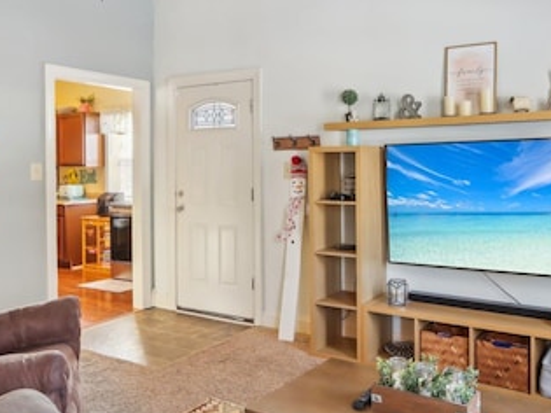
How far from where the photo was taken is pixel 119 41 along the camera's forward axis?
15.4 feet

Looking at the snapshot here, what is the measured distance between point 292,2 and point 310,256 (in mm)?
1938

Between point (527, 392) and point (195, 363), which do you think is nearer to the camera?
point (527, 392)

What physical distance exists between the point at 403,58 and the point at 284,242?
1.66m

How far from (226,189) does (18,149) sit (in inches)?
60.0

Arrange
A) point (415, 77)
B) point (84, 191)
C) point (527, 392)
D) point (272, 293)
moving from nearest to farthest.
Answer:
point (527, 392) < point (415, 77) < point (272, 293) < point (84, 191)

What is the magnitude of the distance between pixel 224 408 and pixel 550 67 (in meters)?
2.66

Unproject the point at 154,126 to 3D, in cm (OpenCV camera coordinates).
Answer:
(-106, -73, 500)

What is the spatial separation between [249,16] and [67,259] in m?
4.57

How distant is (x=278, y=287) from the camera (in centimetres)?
431

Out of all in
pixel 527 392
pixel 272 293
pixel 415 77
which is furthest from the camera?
pixel 272 293

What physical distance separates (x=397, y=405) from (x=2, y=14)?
3.70 m

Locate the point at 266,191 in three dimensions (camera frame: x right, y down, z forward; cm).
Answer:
(-5, -13, 433)

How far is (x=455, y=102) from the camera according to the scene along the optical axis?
326cm

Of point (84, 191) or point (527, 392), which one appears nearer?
point (527, 392)

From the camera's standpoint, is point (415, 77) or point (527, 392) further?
point (415, 77)

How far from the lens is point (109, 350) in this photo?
13.2 ft

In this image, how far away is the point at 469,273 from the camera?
333 cm

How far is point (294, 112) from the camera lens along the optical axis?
4124 mm

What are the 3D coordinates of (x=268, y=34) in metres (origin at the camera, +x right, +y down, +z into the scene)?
(-0.04, -1.36, 4.21)

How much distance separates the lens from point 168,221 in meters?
5.00

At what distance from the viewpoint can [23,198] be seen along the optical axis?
413 centimetres

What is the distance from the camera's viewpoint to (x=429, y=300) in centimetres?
338
